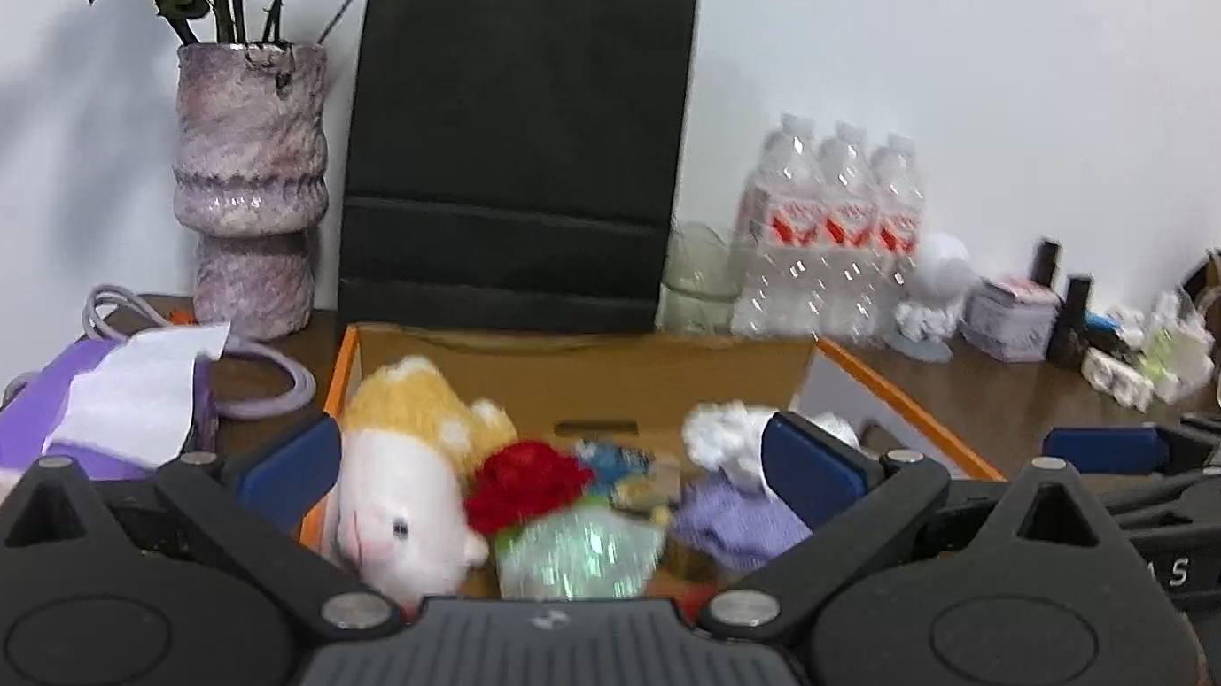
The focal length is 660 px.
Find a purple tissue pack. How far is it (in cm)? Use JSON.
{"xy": [12, 436], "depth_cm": 21.8}
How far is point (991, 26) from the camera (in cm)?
60.8
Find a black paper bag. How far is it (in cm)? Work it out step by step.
Location: (519, 105)
Edges: (351, 127), (678, 163)
Span in the image = √((678 − 351)² + (163 − 127)²) = 329 px
Actual span ≈ 24.7 cm
Depth = focal length × actual span / span in the image = 660 × 24.7 / 329 = 49.6 cm
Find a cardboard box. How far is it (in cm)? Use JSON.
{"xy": [627, 389], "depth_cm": 43.6}
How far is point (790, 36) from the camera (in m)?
0.595
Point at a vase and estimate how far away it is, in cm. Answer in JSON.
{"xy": [248, 169], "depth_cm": 45.4}
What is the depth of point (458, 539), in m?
0.258
